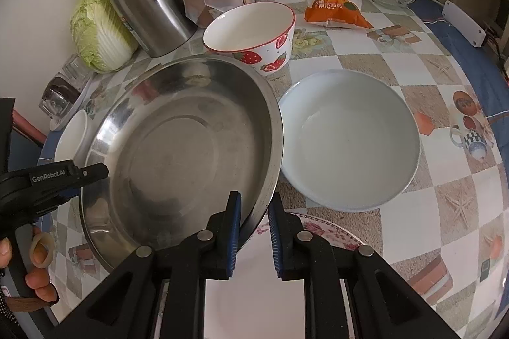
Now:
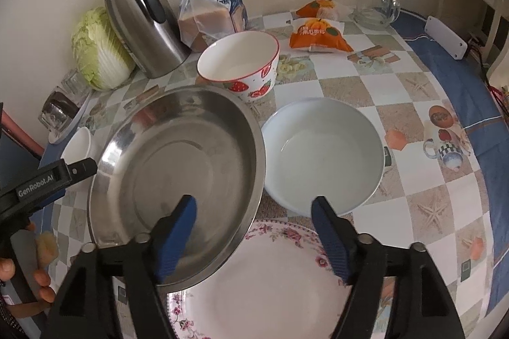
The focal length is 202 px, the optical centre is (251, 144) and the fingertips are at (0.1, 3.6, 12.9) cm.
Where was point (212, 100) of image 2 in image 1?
[219, 71]
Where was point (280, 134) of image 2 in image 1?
[300, 109]
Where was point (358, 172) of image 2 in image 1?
[390, 157]
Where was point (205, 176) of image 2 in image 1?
[209, 155]
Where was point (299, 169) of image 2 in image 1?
[321, 150]
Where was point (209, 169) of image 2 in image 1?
[214, 147]
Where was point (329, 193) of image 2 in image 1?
[358, 179]
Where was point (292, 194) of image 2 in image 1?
[314, 180]
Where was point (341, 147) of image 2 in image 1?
[369, 127]
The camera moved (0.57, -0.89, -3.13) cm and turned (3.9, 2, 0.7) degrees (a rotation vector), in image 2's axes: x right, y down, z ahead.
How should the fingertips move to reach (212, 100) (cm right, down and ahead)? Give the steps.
Same point in image 1: (219, 71)
Lens distortion: too large to triangulate
Depth by eye ~ 22.3 cm
Right of the camera ~ -4.5 cm
Down from the camera ~ -5.0 cm
From the fingertips = (right, down, depth) - fingertips = (-4.5, -5.0, 22.3) - (0.1, 3.6, 12.9) = (-4.6, -8.6, 9.4) cm
Between the fingers? no
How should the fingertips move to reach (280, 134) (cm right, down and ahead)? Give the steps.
Same point in image 1: (300, 109)
Lens distortion: small
With the camera's turn undone = (300, 109) rotated by (-3.9, -2, -0.7) degrees = (292, 123)
Shift in x = 292 - 280 = 12 px
Pixels from centre = 292 - 251 = 41 px
Depth = (focal length * move right - pixels from centre * move ahead) / shift = (202 * 0.57 - 41 * (-3.13)) / 12 = (115.14 - (-128.33)) / 12 = 243.47 / 12 = 20.3 cm
Right of the camera = (x - centre x) * depth / focal length = (280 - 251) * 20.3 / 202 = 2.9 cm
Down from the camera = (y - centre y) * depth / focal length = (134 - 144) * 20.3 / 202 = -1.0 cm
From the fingertips = (right, down, depth) - fingertips = (2.9, -1.0, 20.3) - (0.1, 3.6, 12.9) = (2.8, -4.6, 7.4) cm
Between the fingers? no
